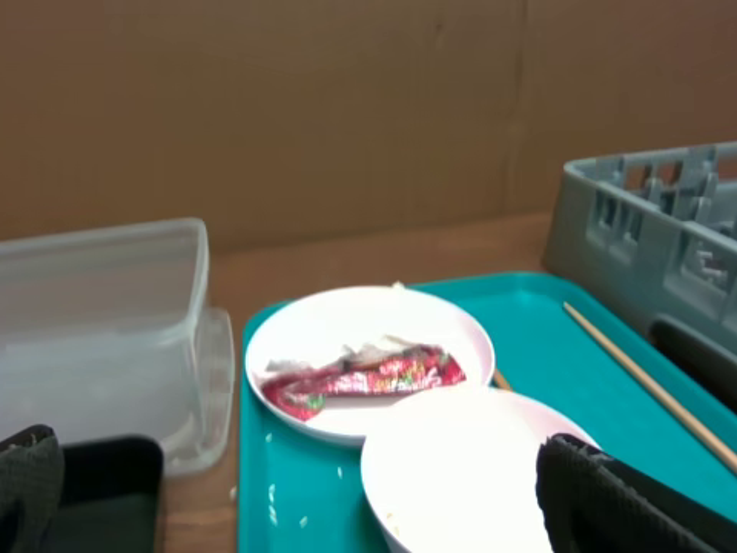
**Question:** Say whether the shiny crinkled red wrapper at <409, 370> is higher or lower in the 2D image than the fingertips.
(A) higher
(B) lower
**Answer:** (A)

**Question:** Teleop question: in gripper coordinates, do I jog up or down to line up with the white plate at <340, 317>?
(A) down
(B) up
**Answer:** (A)

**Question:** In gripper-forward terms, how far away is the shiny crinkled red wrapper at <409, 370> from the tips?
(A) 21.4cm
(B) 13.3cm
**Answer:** (A)

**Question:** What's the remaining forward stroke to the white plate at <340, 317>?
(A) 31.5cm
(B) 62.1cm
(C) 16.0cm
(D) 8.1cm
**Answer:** (A)

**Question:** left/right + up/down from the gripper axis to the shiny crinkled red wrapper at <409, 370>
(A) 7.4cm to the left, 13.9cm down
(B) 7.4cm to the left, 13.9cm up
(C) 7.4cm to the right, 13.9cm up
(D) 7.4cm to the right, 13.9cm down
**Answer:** (D)

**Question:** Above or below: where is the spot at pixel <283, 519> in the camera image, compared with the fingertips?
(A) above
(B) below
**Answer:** (B)

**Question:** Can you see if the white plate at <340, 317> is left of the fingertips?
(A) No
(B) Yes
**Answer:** (A)

